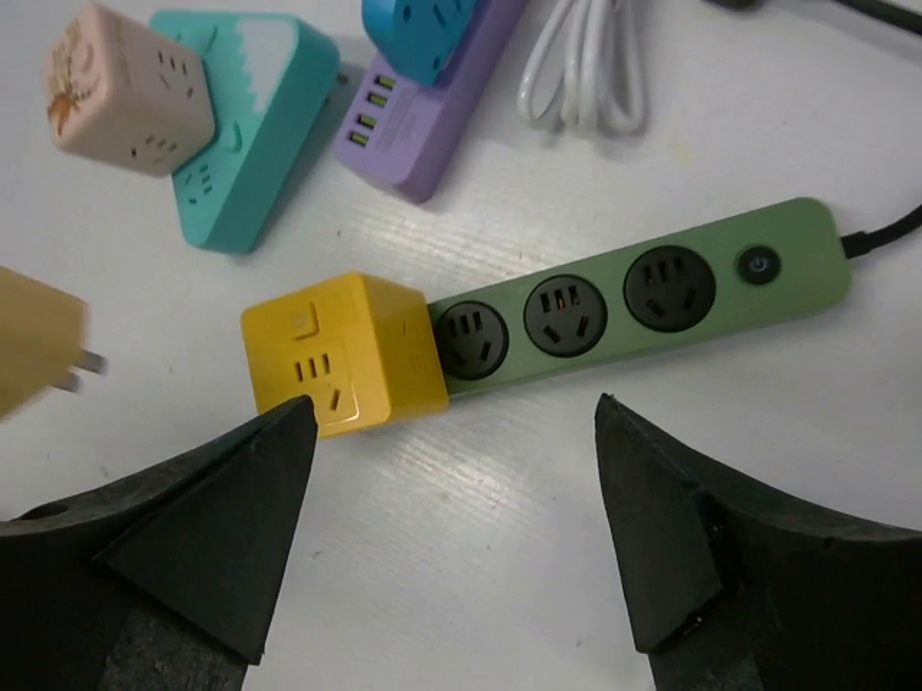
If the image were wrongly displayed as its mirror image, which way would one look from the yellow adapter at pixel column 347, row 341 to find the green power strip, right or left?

left

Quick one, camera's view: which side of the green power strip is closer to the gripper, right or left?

left

